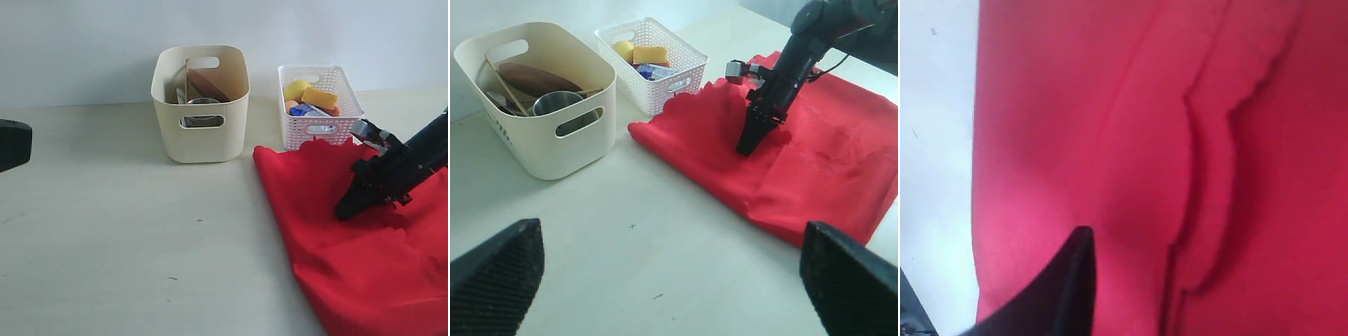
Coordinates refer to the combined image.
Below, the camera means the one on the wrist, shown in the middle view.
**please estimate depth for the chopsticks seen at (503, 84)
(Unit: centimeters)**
57.7 centimeters

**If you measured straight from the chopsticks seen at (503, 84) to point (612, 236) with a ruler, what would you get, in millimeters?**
317 millimeters

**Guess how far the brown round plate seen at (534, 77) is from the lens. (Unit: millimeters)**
552 millimeters

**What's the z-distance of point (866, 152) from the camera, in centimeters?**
61.4 centimeters

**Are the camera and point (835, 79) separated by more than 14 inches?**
Yes

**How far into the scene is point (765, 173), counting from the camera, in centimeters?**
56.4 centimeters

